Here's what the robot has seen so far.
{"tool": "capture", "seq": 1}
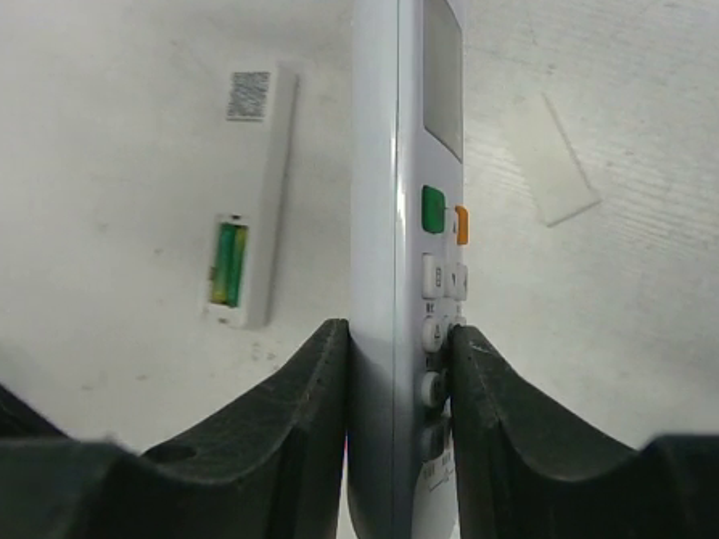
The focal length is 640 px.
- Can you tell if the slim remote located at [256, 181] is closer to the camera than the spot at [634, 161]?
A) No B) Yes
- A)
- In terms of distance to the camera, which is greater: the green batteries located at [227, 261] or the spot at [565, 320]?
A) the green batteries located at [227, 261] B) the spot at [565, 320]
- A)
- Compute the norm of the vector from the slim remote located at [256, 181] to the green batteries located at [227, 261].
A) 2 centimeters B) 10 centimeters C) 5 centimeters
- C)
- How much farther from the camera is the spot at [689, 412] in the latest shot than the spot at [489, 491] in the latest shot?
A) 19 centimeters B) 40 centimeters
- A)
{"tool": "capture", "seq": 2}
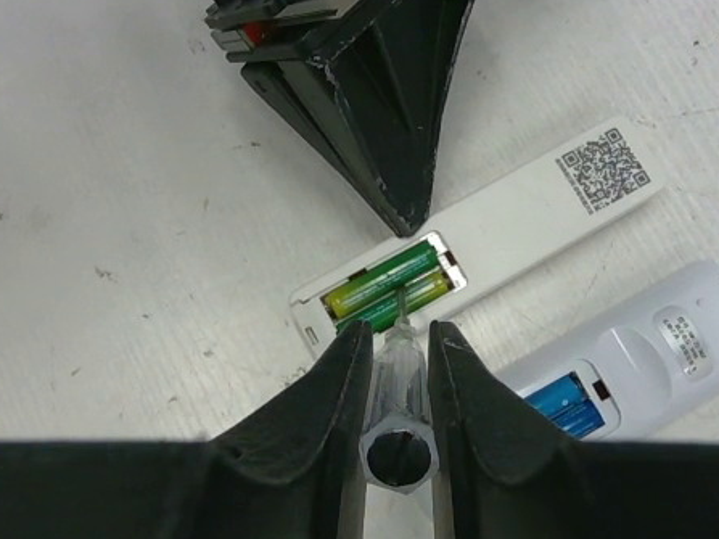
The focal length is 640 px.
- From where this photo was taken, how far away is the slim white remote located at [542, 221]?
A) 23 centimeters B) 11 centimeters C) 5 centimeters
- A)
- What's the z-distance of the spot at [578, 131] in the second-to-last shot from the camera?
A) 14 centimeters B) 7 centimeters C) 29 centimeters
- C)
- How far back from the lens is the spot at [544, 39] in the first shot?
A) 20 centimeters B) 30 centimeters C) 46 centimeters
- B)
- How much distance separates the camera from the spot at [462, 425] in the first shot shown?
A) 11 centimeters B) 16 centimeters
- A)
